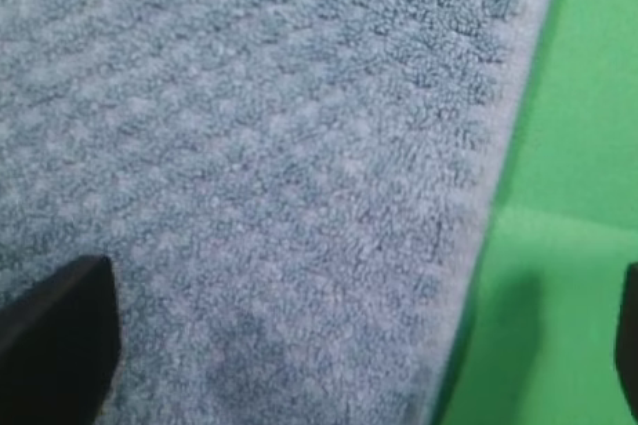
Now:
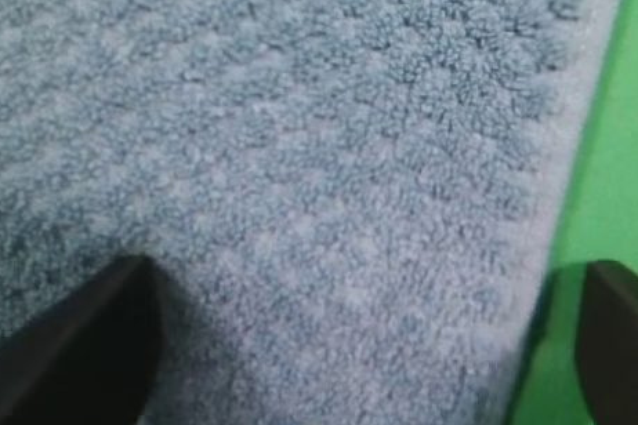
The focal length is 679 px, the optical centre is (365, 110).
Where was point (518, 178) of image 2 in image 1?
[487, 69]
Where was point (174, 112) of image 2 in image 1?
[202, 12]
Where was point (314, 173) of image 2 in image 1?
[318, 65]
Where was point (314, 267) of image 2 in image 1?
[318, 141]
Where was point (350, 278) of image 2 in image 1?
[347, 150]
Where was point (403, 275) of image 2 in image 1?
[391, 149]
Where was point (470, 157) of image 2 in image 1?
[447, 51]
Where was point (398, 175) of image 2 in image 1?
[387, 66]
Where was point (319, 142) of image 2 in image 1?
[322, 38]
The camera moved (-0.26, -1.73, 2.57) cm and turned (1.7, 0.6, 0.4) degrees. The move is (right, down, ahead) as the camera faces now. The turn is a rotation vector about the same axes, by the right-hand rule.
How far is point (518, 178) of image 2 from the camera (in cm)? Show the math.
Same point in image 1: (487, 69)
Lens distortion: small
Corrected for the turn = (487, 69) rotated by (-1.7, -0.6, -0.4) degrees = (479, 88)
Shift in y = 88 - 178 = -90 px
Pixels from centre = 88 - 110 = -22 px
Depth = (focal length × move down - pixels from centre × move ahead) / shift = (679 × (-1.73) - (-22) × 2.57) / (-90) = (-1174.67 - (-56.54)) / (-90) = -1118.13 / (-90) = 12.4 cm
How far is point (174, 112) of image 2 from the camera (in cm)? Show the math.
Same point in image 1: (202, 12)
Lens distortion: small
Corrected for the turn = (202, 12) rotated by (-1.7, -0.6, -0.4) degrees = (194, 33)
Shift in y = 33 - 112 = -79 px
Pixels from centre = 33 - 110 = -77 px
Depth = (focal length × move down - pixels from centre × move ahead) / shift = (679 × (-1.73) - (-77) × 2.57) / (-79) = (-1174.67 - (-197.89)) / (-79) = -976.78 / (-79) = 12.4 cm
